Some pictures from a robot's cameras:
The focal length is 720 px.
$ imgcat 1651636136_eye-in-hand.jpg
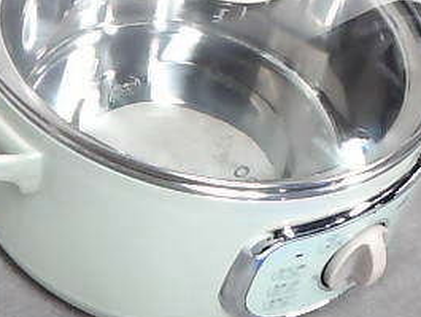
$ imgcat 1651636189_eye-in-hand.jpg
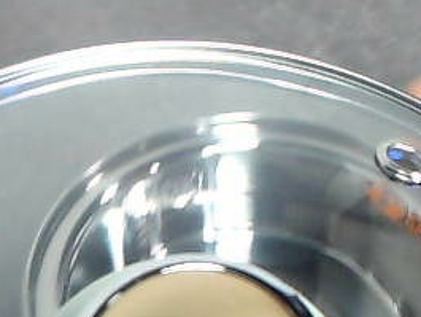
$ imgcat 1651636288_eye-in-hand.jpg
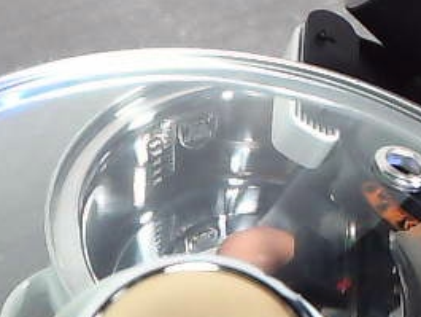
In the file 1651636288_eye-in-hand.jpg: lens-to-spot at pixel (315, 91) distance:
21 cm
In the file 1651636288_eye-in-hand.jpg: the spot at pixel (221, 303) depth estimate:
11 cm
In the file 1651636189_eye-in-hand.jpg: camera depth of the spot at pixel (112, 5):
79 cm
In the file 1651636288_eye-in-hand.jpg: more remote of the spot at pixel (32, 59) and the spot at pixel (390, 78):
the spot at pixel (32, 59)
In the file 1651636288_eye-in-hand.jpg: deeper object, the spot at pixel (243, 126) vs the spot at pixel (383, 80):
the spot at pixel (383, 80)
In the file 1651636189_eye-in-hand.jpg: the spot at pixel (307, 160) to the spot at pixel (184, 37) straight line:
56 cm
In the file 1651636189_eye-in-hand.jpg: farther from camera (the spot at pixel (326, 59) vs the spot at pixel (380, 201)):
the spot at pixel (326, 59)
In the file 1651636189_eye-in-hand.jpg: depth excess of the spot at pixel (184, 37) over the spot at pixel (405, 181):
55 cm
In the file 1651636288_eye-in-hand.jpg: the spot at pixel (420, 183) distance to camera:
21 cm
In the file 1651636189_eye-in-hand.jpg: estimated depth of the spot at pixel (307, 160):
20 cm
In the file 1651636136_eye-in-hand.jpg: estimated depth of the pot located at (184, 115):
48 cm
